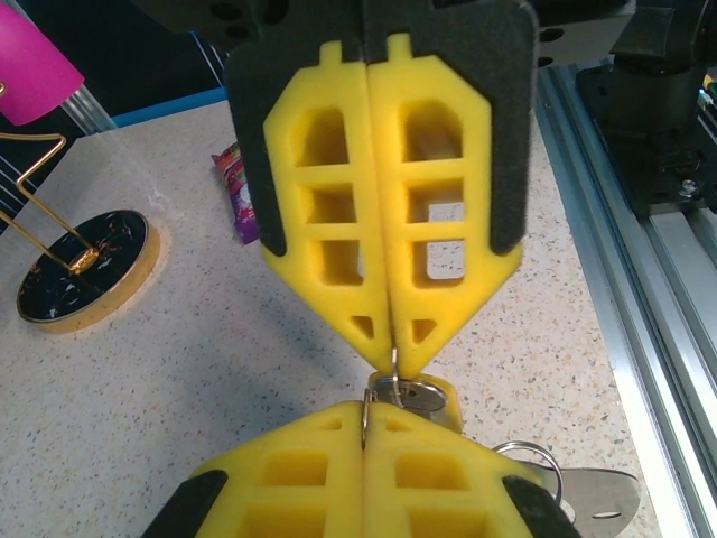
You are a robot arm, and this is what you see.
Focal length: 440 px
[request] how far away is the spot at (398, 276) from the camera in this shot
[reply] 8.2 centimeters
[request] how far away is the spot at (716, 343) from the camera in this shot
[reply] 25.3 centimeters
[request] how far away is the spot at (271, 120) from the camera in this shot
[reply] 7.6 centimeters
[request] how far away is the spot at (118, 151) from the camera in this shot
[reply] 65.5 centimeters
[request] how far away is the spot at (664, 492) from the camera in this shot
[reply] 21.7 centimeters
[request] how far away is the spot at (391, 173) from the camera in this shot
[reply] 7.4 centimeters
